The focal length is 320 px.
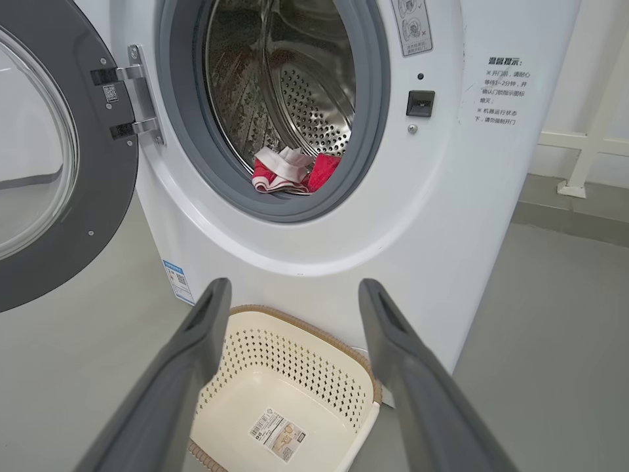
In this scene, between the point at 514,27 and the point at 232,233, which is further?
the point at 232,233

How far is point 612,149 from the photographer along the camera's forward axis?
88.5 centimetres

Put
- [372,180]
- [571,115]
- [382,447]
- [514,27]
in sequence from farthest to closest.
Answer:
1. [571,115]
2. [382,447]
3. [372,180]
4. [514,27]

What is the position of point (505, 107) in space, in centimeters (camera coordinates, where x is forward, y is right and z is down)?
(25.3, 14.4, -9.7)

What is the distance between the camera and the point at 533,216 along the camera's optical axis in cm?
95.3

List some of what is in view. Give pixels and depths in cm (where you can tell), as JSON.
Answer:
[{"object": "washing machine", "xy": [324, 256], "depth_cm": 44.7}, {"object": "grey rubber ring", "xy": [373, 131]}, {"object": "steel drum", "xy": [318, 104]}, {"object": "red-and-white clothes", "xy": [291, 172], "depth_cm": 51.0}, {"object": "cream basket", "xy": [291, 358], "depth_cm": 54.9}]

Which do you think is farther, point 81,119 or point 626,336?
point 626,336

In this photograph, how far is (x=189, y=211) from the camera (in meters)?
0.536

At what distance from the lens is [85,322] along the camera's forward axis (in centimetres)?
68.5

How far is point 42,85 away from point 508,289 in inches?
35.95

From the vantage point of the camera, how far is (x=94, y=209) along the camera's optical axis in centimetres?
44.9

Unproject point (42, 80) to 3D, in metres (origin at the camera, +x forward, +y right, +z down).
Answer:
(0.346, -0.323, -0.186)

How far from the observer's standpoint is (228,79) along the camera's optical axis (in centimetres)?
54.6

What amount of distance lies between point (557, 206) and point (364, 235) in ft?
2.642

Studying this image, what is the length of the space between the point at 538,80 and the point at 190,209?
48.1cm

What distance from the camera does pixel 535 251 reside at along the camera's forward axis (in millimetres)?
872

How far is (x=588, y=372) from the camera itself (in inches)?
22.91

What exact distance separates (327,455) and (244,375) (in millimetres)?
194
